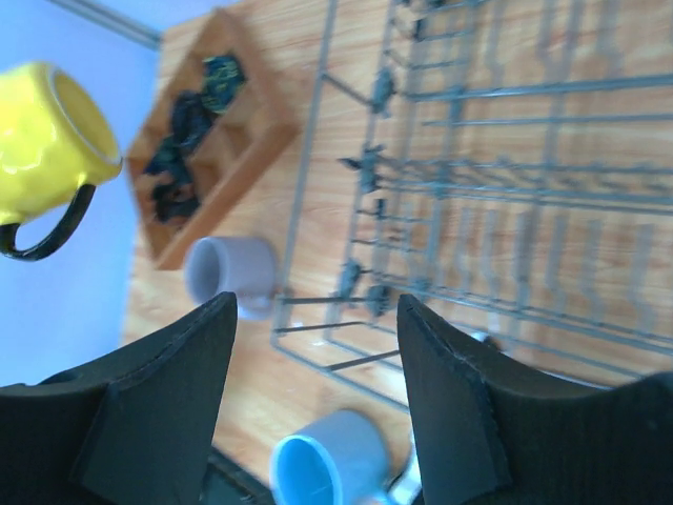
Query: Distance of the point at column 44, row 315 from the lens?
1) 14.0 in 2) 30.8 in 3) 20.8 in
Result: 2
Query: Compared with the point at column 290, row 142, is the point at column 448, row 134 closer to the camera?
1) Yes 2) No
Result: 1
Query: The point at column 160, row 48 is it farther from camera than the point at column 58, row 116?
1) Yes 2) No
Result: 1
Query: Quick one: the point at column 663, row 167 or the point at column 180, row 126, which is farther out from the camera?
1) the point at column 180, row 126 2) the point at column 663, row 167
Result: 1
